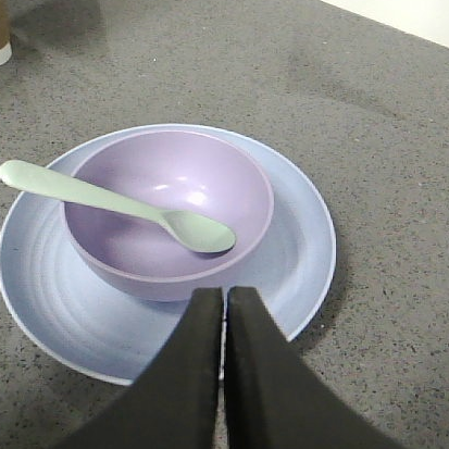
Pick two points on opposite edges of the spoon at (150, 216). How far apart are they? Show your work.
Real size ≈ 15.8 cm
Edges: (0, 167), (233, 244)
Size in pixels = sqrt((233 - 0)^2 + (244 - 167)^2) = 245 px
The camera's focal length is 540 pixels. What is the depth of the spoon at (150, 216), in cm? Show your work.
Distance = focal length * real size / size in pixels = 540 * 15.8 / 245 = 34.8 cm
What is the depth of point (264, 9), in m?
0.670
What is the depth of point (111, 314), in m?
0.350
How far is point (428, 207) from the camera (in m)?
0.439
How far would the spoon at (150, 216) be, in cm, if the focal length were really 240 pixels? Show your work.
Distance = focal length * real size / size in pixels = 240 * 15.8 / 245 = 15.5 cm
